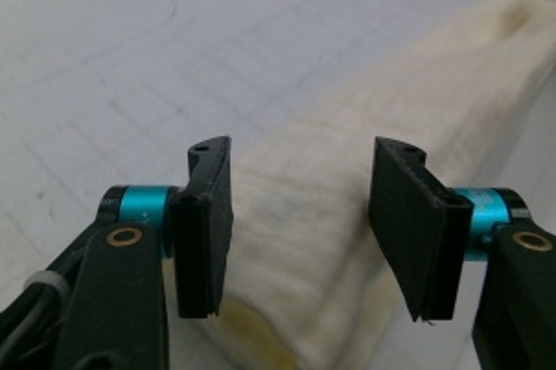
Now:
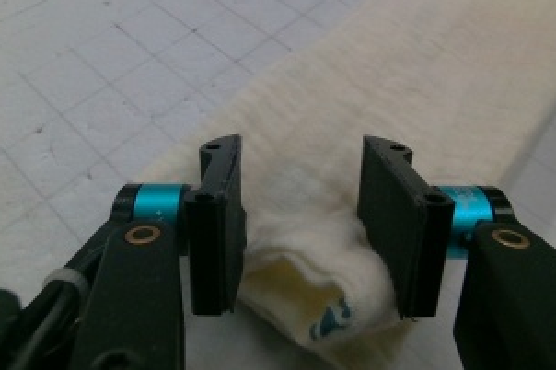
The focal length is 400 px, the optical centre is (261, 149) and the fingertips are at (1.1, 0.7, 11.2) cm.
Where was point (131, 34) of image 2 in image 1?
[124, 110]
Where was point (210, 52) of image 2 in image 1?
[194, 129]
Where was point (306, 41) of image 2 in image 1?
[276, 122]
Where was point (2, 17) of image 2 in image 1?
[9, 91]
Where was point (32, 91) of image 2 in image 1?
[35, 159]
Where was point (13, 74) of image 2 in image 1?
[18, 143]
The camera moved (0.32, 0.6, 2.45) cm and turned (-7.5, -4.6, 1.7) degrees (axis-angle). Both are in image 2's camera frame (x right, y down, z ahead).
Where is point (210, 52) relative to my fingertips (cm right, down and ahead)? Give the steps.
Match in image 1: (194, 129)
Lens distortion: small
With the camera's turn undone = (194, 129) rotated by (7.5, 4.6, -1.7) degrees = (225, 78)
Shift in y = 78 − 52 = 26 px
Pixels from centre = 78 − 149 = -71 px
Depth = (focal length × move down − pixels from centre × move ahead) / shift = (400 × 0.6 − (-71) × 2.45) / 26 = (240 − (-173.95)) / 26 = 413.95 / 26 = 15.9 cm
Right of the camera = (x − centre x) × depth / focal length = (210 − 261) × 15.9 / 400 = -2.0 cm
Down from the camera = (y − centre y) × depth / focal length = (52 − 149) × 15.9 / 400 = -3.9 cm
Offset = (right, down, depth) − fingertips = (-2.0, -3.9, 15.9) − (1.1, 0.7, 11.2) = (-3.1, -4.6, 4.7) cm
If I closed now, would that point be between the fingertips? no
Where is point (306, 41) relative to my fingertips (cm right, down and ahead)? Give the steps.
Match in image 1: (276, 122)
Lens distortion: small
With the camera's turn undone = (276, 122) rotated by (7.5, 4.6, -1.7) degrees = (307, 67)
Shift in y = 67 − 41 = 26 px
Pixels from centre = 67 − 149 = -82 px
Depth = (focal length × move down − pixels from centre × move ahead) / shift = (400 × 0.6 − (-82) × 2.45) / 26 = (240 − (-200.9)) / 26 = 440.9 / 26 = 17.0 cm
Right of the camera = (x − centre x) × depth / focal length = (306 − 261) × 17.0 / 400 = 1.9 cm
Down from the camera = (y − centre y) × depth / focal length = (41 − 149) × 17.0 / 400 = -4.6 cm
Offset = (right, down, depth) − fingertips = (1.9, -4.6, 17.0) − (1.1, 0.7, 11.2) = (0.8, -5.3, 5.8) cm
If I closed now, would that point be between the fingertips? no
